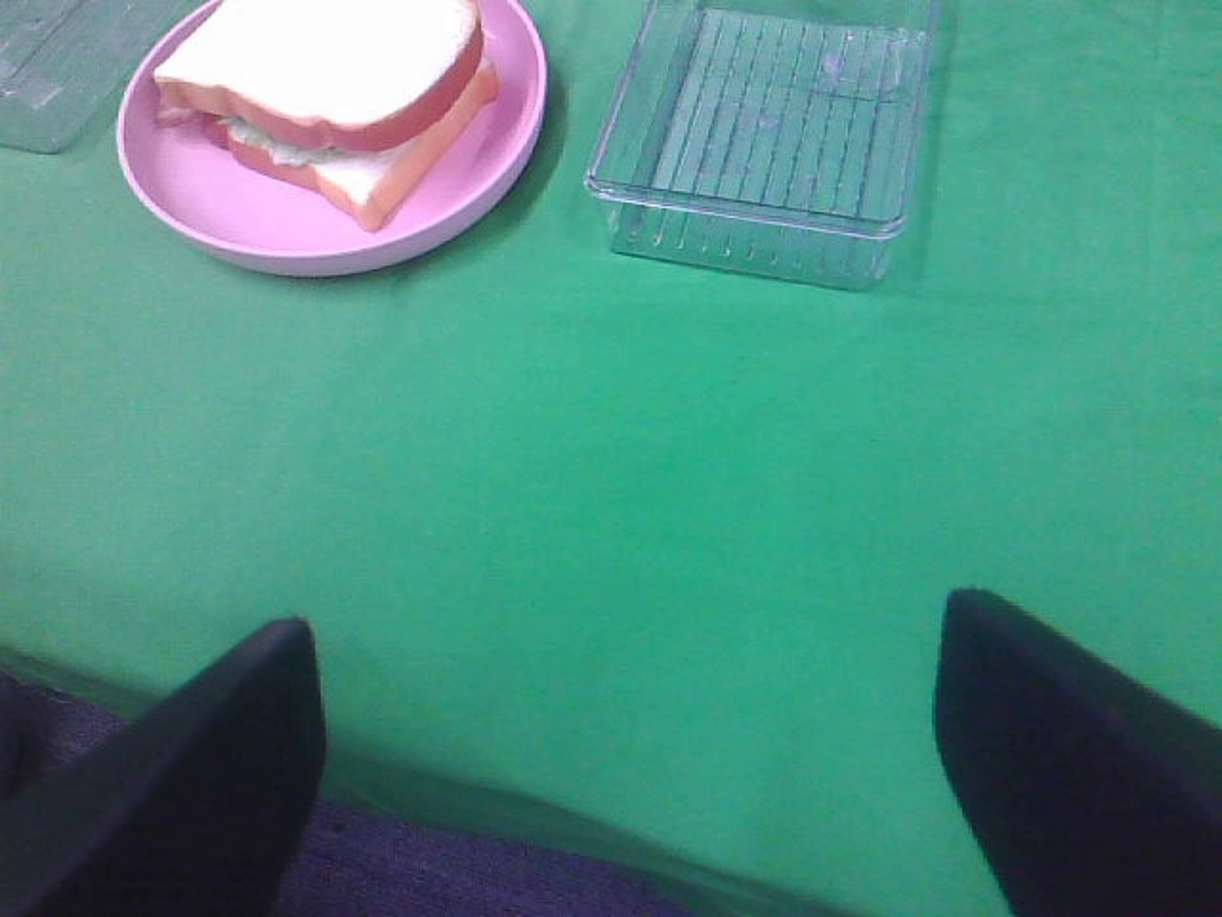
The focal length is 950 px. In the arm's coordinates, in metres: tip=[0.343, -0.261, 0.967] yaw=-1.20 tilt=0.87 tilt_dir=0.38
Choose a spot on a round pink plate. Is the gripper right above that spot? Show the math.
Round pink plate: pixel (212, 213)
Going straight down, the gripper lands at: (602, 853)
Error right in the image ≈ -0.175 m
Error up in the image ≈ 0.267 m
Image right, in the arm's axes = (cos(yaw), sin(yaw)) = (cos(-1.20), sin(-1.20)) = (0.362, -0.932)
Image up, in the arm's axes = (-sin(yaw), cos(yaw)) = (0.932, 0.362)
Move = error right × image right + error up × image up = -0.175 × (0.362, -0.932) + 0.267 × (0.932, 0.362) = (0.185, 0.260) m
New position = tip + move = (0.343, -0.261) + (0.185, 0.260) = (0.528, -0.001) m
Distance to move = √(0.185² + 0.260²) = 0.319 m
Lined up (within 0.02 m)? 0.319 ≥ 0.02, so no
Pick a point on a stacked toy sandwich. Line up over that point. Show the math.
Stacked toy sandwich: pixel (327, 98)
Going straight down, the gripper lands at: (602, 853)
Error right in the image ≈ -0.125 m
Error up in the image ≈ 0.317 m
Image right, in the arm's axes = (cos(yaw), sin(yaw)) = (cos(-1.20), sin(-1.20)) = (0.362, -0.932)
Image up, in the arm's axes = (-sin(yaw), cos(yaw)) = (0.932, 0.362)
Move = error right × image right + error up × image up = -0.125 × (0.362, -0.932) + 0.317 × (0.932, 0.362) = (0.250, 0.231) m
New position = tip + move = (0.343, -0.261) + (0.250, 0.231) = (0.593, -0.030) m
Distance to move = √(0.250² + 0.231²) = 0.340 m
Already lined up (within 0.02 m)? 0.340 ≥ 0.02, so no
